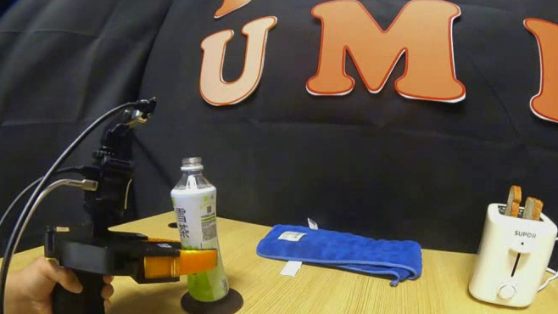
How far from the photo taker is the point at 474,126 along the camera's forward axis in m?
0.41

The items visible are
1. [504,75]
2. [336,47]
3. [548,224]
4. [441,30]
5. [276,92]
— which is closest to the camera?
[548,224]

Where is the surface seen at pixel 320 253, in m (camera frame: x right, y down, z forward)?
(0.073, 0.199, 0.462)

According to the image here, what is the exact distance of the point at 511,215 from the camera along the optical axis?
0.29 m

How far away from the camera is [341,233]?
540 mm

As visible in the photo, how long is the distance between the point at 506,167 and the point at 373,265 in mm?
334

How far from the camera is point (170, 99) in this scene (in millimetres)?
872

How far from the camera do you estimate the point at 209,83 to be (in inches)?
30.32

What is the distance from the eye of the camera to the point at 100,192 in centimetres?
21.2

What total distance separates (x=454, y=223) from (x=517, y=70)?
1.274 feet

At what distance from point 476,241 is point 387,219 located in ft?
0.67

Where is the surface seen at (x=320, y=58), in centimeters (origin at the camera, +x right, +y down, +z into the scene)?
(8.6, -26.3, 58.5)

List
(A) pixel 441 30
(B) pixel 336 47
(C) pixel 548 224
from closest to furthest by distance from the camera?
(C) pixel 548 224 → (A) pixel 441 30 → (B) pixel 336 47

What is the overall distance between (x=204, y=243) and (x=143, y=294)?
6.78 inches

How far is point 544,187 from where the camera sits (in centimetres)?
32.4

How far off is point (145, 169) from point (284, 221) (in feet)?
2.07

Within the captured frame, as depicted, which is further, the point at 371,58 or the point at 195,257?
the point at 371,58

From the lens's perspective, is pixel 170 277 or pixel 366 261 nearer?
pixel 170 277

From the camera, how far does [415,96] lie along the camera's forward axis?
0.47m

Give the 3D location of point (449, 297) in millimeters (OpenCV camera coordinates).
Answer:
(250, 230, 291)

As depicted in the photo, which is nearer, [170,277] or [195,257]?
[170,277]

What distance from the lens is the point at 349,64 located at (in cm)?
54.8

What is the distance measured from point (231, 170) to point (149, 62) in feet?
2.38
